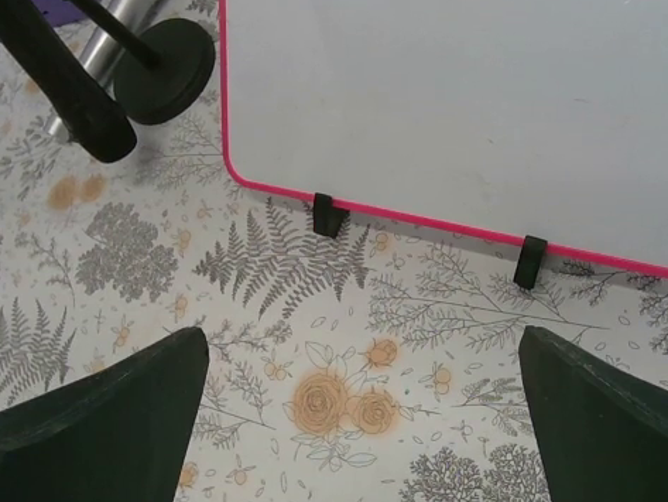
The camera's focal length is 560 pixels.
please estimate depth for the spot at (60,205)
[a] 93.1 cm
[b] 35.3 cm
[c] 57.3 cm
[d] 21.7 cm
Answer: [c]
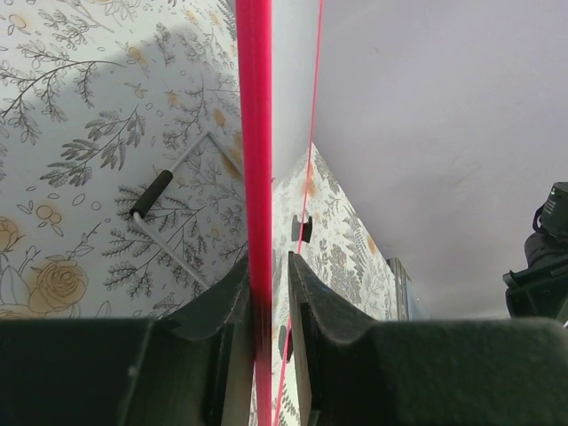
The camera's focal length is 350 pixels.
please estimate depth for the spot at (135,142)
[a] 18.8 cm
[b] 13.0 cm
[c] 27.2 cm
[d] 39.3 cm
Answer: [c]
